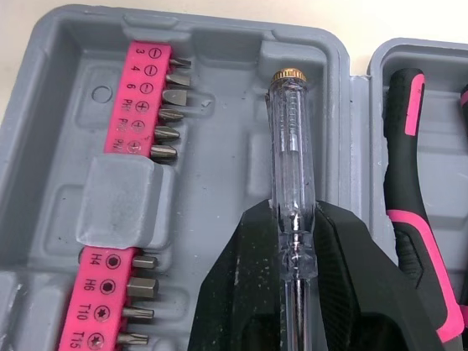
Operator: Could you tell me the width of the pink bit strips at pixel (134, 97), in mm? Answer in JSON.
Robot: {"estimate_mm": 16}
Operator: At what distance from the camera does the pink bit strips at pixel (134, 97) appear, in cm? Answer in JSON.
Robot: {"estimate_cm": 11.7}
